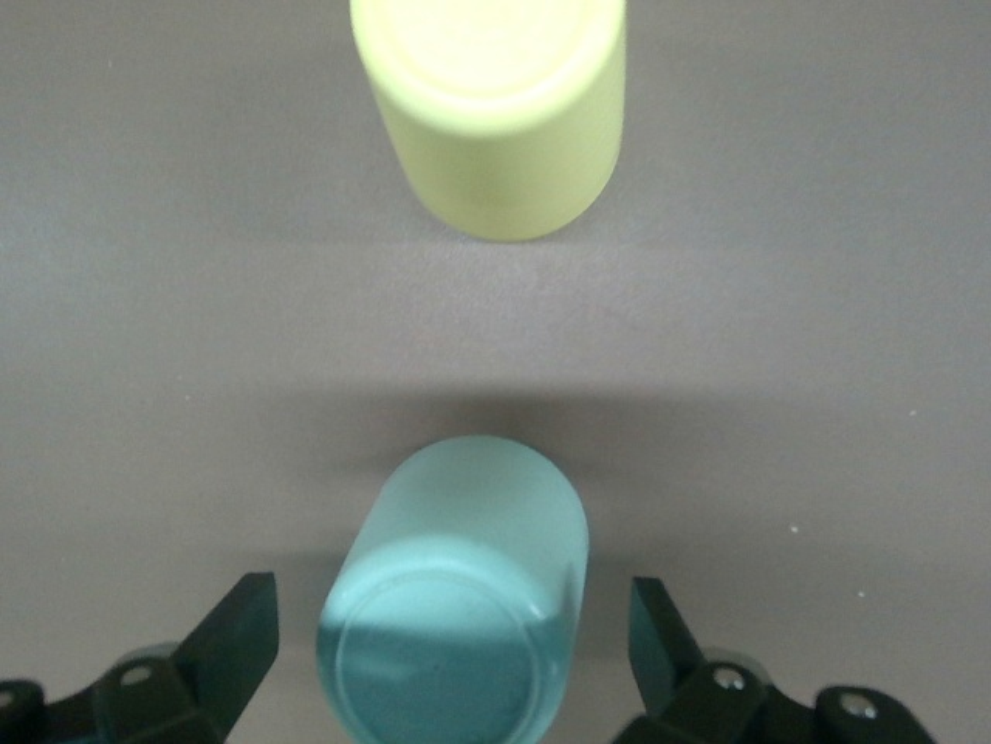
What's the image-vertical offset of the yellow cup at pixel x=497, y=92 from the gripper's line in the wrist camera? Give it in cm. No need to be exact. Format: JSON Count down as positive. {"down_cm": -12}
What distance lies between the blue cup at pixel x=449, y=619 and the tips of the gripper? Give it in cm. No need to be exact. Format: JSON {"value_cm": 4}
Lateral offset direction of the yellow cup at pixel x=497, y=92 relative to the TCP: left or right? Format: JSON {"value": "right"}
